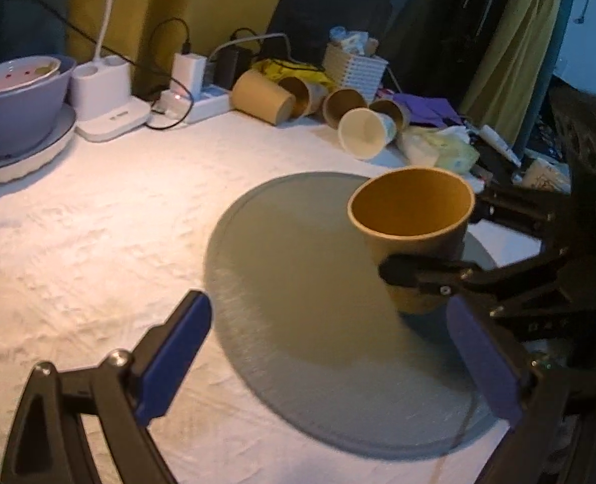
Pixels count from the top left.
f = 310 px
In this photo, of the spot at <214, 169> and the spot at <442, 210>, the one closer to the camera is the spot at <442, 210>.
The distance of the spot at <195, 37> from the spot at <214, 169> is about 23.2 cm.
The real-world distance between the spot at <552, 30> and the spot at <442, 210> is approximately 130.5 cm.
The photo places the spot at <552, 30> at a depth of 67.6 cm.
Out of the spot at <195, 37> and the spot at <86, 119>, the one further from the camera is the spot at <195, 37>.
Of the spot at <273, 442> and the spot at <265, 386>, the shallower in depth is the spot at <273, 442>.
